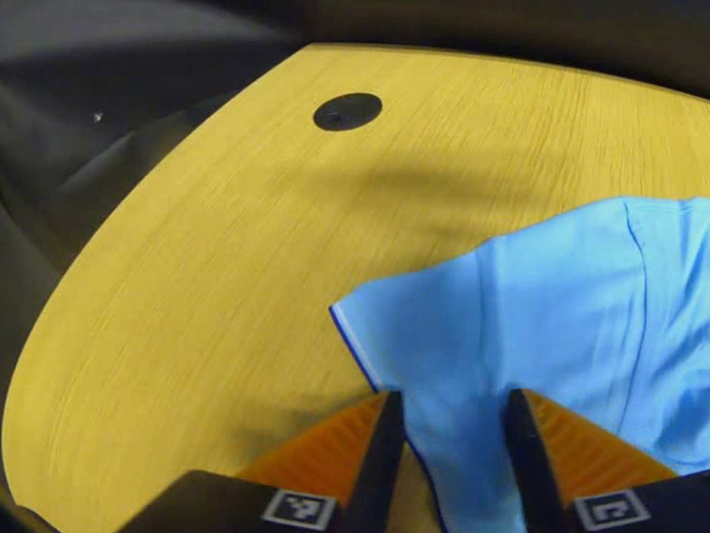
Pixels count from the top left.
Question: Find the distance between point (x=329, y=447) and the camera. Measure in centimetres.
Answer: 11

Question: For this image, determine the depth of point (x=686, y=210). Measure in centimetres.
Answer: 16

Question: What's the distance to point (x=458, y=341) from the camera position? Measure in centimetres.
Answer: 16

